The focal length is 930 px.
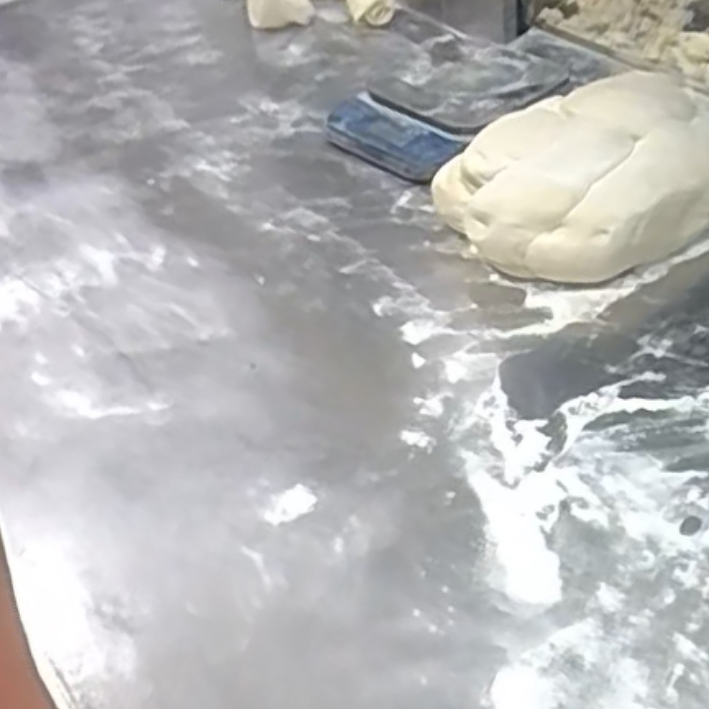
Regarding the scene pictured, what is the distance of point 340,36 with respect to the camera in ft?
3.496

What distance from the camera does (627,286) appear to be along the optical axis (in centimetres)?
66.3

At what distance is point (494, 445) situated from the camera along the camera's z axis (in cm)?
56.2

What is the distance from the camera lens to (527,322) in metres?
0.648

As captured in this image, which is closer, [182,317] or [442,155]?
[182,317]

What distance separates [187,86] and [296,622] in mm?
696

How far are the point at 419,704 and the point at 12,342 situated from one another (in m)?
0.427

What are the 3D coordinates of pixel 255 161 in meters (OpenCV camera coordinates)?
(-0.090, -0.176, 0.875)

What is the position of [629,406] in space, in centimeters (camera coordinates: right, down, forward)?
(17.2, 3.2, 57.6)

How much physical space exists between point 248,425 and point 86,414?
0.383ft

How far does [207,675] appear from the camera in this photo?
1.544 feet

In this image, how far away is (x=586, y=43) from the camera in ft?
3.154

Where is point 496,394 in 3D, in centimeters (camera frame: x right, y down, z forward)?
(9.1, 2.6, 59.4)

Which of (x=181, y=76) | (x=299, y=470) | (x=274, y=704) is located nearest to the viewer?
(x=274, y=704)

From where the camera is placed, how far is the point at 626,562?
1.591 feet

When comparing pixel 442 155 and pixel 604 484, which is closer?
pixel 604 484

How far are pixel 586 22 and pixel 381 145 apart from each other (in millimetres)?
315

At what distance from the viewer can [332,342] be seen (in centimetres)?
66.1

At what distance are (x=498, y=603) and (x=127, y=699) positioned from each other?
0.634 ft

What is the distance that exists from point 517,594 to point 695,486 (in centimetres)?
12.4

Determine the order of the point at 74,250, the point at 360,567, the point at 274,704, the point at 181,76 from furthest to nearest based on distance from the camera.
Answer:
the point at 181,76, the point at 74,250, the point at 360,567, the point at 274,704

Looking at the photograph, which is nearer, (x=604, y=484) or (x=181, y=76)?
(x=604, y=484)

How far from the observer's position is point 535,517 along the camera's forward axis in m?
0.516
